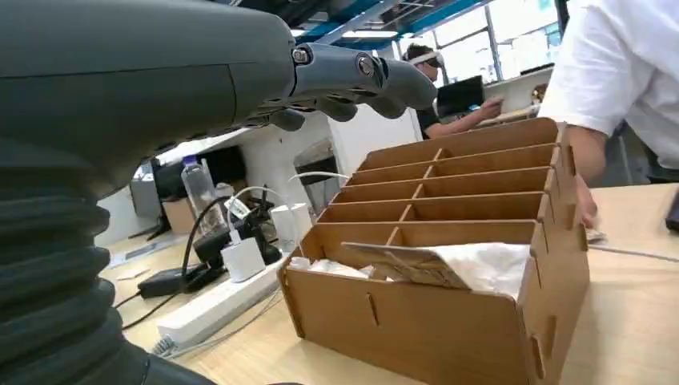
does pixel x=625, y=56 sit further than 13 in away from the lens yep
